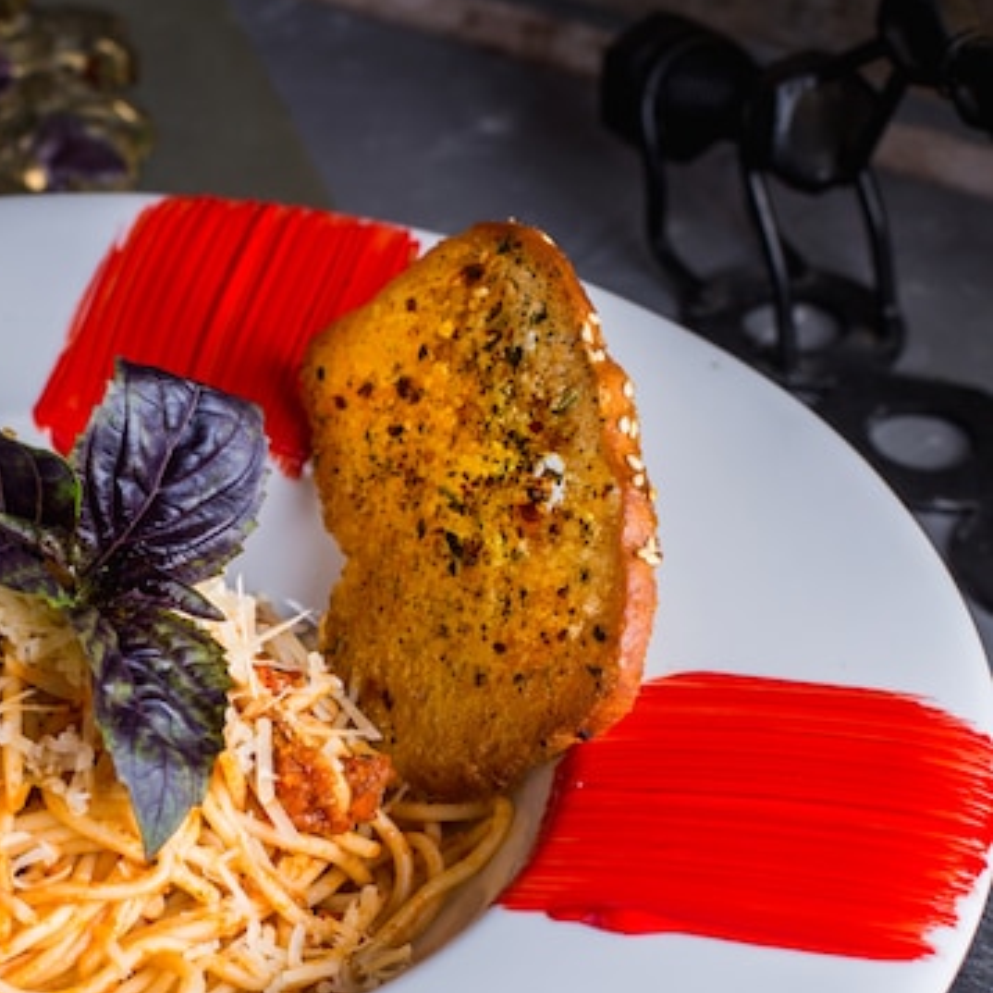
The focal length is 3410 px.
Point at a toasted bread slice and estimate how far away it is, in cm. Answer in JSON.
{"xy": [481, 511], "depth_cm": 59.1}
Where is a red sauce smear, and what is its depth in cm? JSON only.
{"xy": [220, 306], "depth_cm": 66.8}
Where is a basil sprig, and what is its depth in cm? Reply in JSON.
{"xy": [26, 525], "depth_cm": 56.4}
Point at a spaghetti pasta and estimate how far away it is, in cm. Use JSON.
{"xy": [23, 836], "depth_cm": 57.2}
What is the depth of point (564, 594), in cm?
57.5
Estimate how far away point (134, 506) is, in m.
0.576
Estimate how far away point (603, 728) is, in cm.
57.0
